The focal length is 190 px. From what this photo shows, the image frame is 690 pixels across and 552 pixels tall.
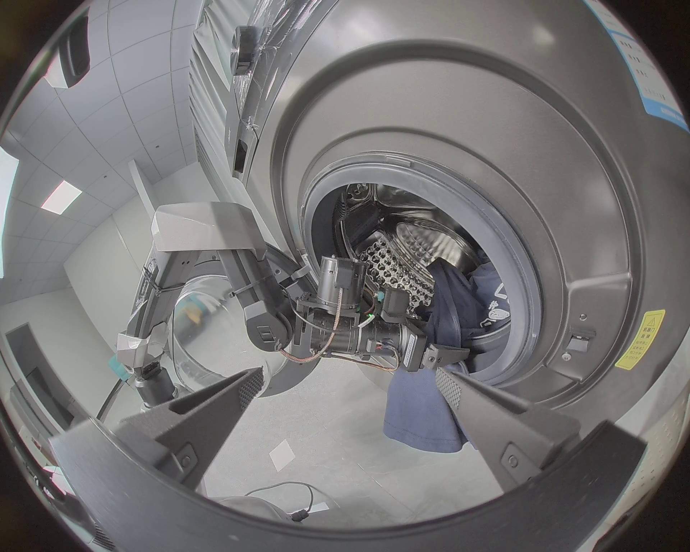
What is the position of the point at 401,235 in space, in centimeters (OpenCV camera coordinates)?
(16.8, -12.1, 54.0)

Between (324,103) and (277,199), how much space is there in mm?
189

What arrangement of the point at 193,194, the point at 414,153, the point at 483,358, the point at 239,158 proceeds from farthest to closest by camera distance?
the point at 193,194
the point at 239,158
the point at 483,358
the point at 414,153

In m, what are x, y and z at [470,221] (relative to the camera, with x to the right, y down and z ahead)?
(0.075, -0.033, 0.097)

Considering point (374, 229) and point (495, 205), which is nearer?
point (495, 205)

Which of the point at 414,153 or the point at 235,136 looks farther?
the point at 235,136

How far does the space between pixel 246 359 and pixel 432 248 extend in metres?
0.551

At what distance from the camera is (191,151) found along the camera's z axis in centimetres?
246.6

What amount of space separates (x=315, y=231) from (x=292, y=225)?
7.1 cm

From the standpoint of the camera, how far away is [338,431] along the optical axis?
1.628ft

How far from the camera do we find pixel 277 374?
1.386 feet

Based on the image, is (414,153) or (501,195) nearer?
(501,195)

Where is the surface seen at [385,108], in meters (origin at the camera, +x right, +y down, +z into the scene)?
(0.025, -0.106, 0.092)

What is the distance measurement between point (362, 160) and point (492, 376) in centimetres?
24.7

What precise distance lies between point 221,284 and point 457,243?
1.734ft

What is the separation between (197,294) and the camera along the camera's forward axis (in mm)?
318

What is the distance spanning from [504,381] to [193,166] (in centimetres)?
473.7

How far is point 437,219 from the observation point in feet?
1.325

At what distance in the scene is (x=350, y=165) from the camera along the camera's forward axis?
13.9 centimetres

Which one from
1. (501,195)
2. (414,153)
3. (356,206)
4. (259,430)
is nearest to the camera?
(501,195)

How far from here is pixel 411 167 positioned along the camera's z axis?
0.105 metres

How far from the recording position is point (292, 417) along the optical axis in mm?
612

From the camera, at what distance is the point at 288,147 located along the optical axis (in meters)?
0.184
